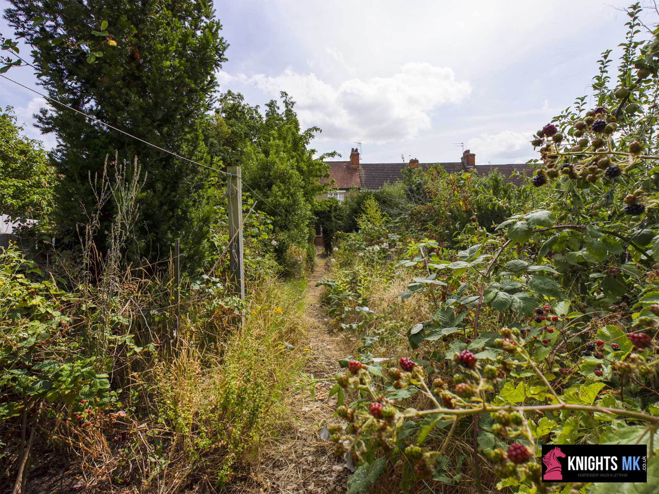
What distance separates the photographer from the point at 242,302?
10.4ft

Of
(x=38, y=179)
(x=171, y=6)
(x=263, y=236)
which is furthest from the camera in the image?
(x=38, y=179)

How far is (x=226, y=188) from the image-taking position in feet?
14.6

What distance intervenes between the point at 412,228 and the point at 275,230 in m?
3.60

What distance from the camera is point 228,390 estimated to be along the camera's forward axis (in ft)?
6.64

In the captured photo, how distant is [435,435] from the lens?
6.07 feet

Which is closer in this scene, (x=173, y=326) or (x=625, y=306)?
(x=625, y=306)

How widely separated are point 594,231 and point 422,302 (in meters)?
2.21

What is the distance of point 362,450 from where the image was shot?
824 mm

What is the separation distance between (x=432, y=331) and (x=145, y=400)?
2166 mm

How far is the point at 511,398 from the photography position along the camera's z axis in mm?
1104

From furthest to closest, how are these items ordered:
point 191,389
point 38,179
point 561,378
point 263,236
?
point 38,179, point 263,236, point 191,389, point 561,378

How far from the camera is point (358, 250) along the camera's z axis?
26.2 ft

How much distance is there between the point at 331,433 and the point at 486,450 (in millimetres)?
855

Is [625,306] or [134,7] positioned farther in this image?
[134,7]

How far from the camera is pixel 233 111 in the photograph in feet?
54.9

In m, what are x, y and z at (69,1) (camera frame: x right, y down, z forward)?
(-2.23, -2.11, 2.66)

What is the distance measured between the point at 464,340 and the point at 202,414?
6.00ft

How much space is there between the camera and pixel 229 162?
13625 millimetres

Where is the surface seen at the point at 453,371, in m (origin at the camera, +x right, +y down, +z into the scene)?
(0.80, 0.80, 1.99)

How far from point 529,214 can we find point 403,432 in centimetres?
116

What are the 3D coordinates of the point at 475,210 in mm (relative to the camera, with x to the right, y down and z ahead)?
(3043, -771, 6465)
